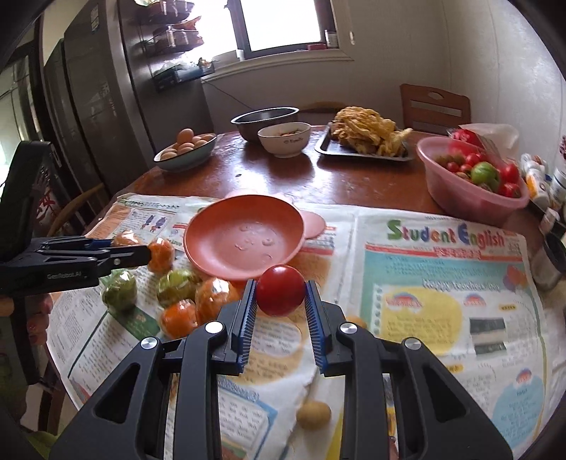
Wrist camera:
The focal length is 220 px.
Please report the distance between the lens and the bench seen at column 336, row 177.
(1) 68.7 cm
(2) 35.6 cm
(2) 35.6 cm
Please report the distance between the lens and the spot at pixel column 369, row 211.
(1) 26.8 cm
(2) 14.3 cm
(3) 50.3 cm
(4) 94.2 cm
(1) 26.8 cm
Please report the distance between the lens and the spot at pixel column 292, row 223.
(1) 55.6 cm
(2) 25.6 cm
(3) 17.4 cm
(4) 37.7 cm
(2) 25.6 cm
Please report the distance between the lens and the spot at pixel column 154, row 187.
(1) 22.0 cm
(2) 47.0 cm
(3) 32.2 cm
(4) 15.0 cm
(2) 47.0 cm
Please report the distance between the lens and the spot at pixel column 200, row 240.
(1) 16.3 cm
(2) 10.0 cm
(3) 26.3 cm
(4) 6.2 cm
(3) 26.3 cm
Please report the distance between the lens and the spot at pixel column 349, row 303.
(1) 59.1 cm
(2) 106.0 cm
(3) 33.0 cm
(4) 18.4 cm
(4) 18.4 cm
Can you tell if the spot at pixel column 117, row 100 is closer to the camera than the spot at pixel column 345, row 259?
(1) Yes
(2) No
(2) No
